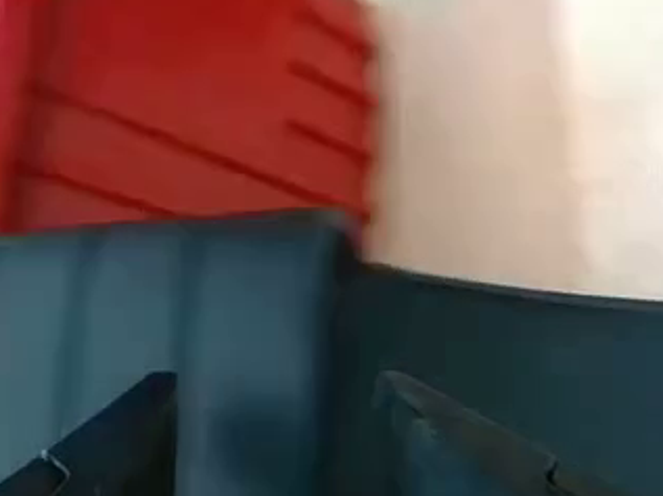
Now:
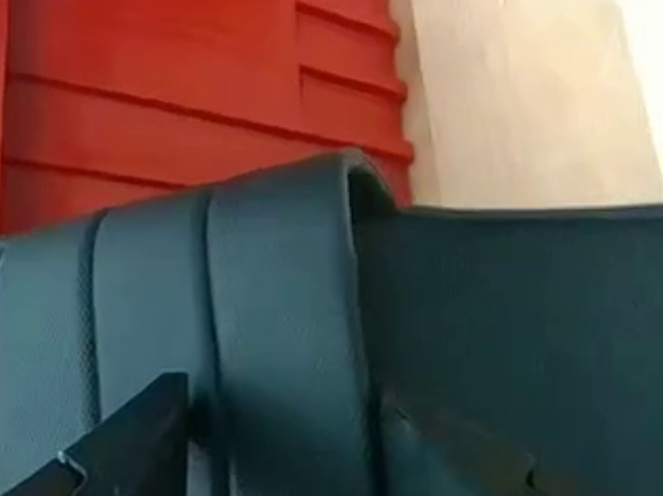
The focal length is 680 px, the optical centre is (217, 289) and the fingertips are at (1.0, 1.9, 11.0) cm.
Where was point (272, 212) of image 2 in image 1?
[256, 252]
